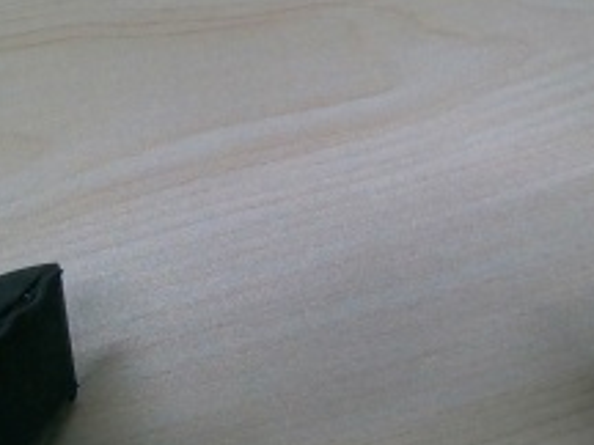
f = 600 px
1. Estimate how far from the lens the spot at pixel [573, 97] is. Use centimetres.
From the lens, the spot at pixel [573, 97] is about 12.6 cm away.
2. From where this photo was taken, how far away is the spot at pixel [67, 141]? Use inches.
The estimated depth of the spot at pixel [67, 141] from the camera is 4.8 in.
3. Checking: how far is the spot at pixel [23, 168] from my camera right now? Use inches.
From where the picture was taken, the spot at pixel [23, 168] is about 4.7 in away.
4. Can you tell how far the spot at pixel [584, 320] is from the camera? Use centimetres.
Looking through the camera, the spot at pixel [584, 320] is about 10.1 cm away.
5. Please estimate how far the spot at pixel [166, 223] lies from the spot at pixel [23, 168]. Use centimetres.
The distance from the spot at pixel [166, 223] to the spot at pixel [23, 168] is 3.2 cm.
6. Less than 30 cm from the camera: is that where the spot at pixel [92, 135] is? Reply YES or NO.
YES
